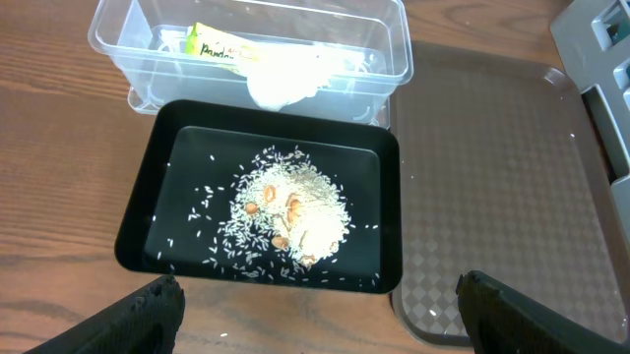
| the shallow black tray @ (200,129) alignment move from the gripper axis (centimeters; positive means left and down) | 14.1, 4.4 |
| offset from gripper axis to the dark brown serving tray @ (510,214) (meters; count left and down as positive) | -0.240, 0.144 |
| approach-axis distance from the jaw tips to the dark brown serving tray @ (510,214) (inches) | 10.4 |
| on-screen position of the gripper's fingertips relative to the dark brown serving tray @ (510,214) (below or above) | below |
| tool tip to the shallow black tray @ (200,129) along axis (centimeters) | 29.8 |
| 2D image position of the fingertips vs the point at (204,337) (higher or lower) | higher |
